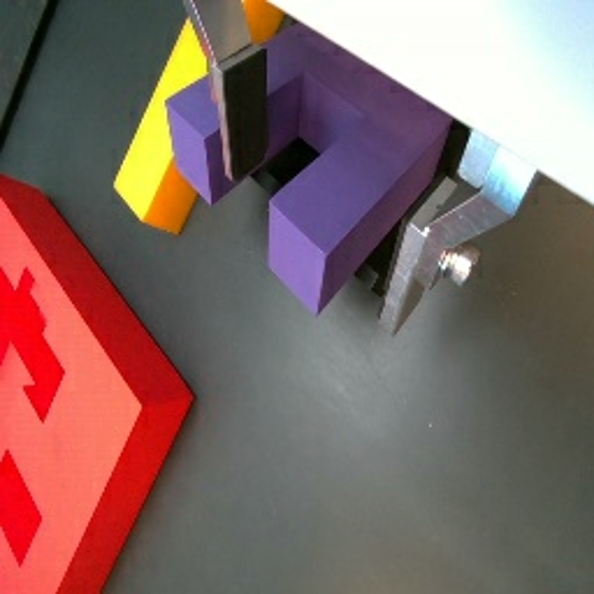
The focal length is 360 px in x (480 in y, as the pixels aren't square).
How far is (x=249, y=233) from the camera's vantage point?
255mm

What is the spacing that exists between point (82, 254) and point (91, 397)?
0.12 metres

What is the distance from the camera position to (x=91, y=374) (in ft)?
0.76

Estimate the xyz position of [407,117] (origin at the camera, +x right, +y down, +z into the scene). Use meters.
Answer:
(0.057, -0.067, 0.177)

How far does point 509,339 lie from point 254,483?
16.6 cm

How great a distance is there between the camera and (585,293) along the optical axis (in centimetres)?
17.8

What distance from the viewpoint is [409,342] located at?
209 millimetres

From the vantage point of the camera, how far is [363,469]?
214 millimetres

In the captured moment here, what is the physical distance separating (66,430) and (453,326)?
246 millimetres

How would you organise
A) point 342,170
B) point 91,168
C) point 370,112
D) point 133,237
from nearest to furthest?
point 342,170 < point 370,112 < point 133,237 < point 91,168

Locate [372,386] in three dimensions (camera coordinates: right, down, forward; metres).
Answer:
(0.049, 0.039, 0.215)

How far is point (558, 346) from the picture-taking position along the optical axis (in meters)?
0.18

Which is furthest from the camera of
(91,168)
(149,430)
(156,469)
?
(91,168)

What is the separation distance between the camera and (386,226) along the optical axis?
0.571 feet

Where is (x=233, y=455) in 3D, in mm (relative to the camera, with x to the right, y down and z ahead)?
(-39, 80, 248)

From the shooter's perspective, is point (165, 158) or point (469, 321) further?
point (165, 158)

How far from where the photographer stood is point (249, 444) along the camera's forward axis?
0.799 ft

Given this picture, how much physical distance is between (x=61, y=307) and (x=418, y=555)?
25.3cm

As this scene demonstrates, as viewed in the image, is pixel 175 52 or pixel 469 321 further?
pixel 175 52

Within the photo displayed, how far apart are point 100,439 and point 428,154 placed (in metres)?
0.22

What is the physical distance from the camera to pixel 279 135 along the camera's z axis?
198 millimetres

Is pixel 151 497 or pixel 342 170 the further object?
pixel 151 497

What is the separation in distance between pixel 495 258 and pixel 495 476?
0.09 m
